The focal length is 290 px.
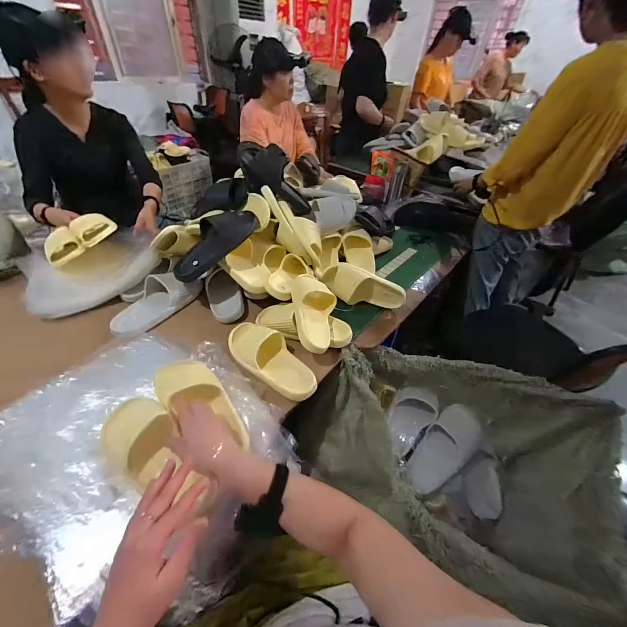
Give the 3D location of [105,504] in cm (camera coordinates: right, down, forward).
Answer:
(-31.1, 28.5, 42.8)

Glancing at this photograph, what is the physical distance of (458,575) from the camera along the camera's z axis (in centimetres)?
51.7

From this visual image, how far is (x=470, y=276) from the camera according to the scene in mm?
1375

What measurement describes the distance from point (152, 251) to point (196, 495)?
736 millimetres

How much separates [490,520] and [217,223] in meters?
1.055

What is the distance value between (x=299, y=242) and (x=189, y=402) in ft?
1.876

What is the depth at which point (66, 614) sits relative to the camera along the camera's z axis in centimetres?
36.0

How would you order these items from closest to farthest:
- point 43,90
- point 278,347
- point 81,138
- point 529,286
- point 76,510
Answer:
point 76,510, point 278,347, point 43,90, point 81,138, point 529,286

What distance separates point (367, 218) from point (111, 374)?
0.910 meters

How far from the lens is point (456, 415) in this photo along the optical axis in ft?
2.904

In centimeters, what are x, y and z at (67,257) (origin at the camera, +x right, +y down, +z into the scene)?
(-74.4, -17.0, 86.7)

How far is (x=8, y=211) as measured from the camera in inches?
77.68

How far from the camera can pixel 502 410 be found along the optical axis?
0.769m

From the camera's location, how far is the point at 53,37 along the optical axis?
0.938m

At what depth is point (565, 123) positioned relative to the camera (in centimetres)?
88.1

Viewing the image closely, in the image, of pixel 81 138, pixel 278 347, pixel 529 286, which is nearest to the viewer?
pixel 278 347

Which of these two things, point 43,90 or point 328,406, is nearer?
point 328,406

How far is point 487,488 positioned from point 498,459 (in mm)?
84

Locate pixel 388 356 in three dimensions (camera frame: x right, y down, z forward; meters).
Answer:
(0.206, 0.119, 0.784)

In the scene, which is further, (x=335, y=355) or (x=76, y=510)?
(x=335, y=355)

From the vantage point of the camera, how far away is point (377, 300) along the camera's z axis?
0.879 metres

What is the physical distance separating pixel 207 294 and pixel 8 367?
2.200ft

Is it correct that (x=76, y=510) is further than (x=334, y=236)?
No
